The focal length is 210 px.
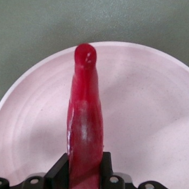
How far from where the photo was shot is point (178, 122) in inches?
7.12

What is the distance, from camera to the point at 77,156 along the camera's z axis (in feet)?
0.445

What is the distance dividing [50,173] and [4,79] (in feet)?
0.305

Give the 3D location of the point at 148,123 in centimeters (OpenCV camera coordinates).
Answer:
(4.7, 2.5, 18.3)

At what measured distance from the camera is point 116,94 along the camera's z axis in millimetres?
174

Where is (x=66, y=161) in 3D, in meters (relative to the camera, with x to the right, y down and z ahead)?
(-0.019, 0.046, 0.146)

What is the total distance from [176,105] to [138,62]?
0.052m

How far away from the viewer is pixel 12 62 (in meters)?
0.174

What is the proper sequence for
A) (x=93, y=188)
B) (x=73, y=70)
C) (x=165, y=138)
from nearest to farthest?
(x=93, y=188) < (x=73, y=70) < (x=165, y=138)

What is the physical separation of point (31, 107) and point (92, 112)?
0.064 meters

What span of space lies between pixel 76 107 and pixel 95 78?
2.2 cm

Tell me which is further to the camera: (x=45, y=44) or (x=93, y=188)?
(x=45, y=44)

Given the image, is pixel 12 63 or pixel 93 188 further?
pixel 12 63

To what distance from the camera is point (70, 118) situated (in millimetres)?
135

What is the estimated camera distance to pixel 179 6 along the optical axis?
0.164 meters

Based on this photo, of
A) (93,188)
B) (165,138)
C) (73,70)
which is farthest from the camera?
(165,138)

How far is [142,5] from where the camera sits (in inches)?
6.42

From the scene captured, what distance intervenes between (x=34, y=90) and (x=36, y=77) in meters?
0.012

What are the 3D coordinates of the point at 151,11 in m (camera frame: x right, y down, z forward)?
(0.046, -0.067, 0.164)

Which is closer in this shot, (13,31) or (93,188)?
(93,188)

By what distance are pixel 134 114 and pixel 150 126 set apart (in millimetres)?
19

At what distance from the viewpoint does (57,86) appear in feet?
0.554

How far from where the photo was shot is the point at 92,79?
128mm
